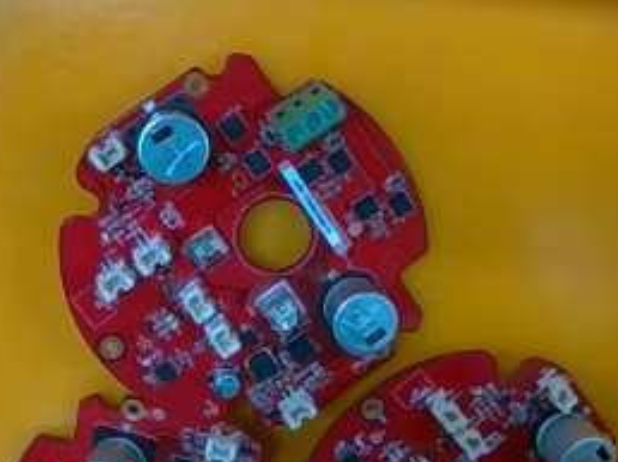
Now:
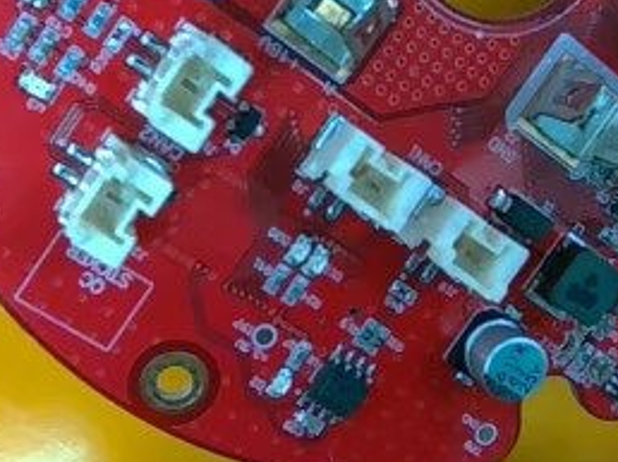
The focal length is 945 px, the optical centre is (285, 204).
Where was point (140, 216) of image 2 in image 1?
[121, 289]
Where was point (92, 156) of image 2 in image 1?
[114, 265]
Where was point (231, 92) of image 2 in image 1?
[163, 261]
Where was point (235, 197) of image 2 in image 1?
[154, 294]
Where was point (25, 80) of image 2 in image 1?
[102, 234]
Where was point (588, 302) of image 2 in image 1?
[261, 373]
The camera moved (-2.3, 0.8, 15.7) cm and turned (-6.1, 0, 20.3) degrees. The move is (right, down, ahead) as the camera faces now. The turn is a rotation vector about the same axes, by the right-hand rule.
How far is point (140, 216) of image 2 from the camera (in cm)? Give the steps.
Match in image 1: (121, 289)
Lens distortion: small
With the camera's turn undone = (121, 289) rotated by (6.1, 0, -20.3) degrees = (144, 241)
Shift in y = 241 − 216 = 25 px
Pixels from centre = 241 − 204 = 37 px
Depth = (focal length × move down − pixels from centre × move ahead) / shift = (945 × 0.8 − 37 × 15.7) / 25 = (756 − 580.9) / 25 = 175.1 / 25 = 7.0 cm
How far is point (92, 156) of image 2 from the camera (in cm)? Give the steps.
Match in image 1: (114, 265)
Lens distortion: small
With the camera's turn undone = (114, 265) rotated by (6.1, 0, -20.3) degrees = (129, 222)
Shift in y = 222 − 156 = 66 px
Pixels from centre = 222 − 204 = 18 px
Depth = (focal length × move down − pixels from centre × move ahead) / shift = (945 × 0.8 − 18 × 15.7) / 66 = (756 − 282.6) / 66 = 473.4 / 66 = 7.2 cm
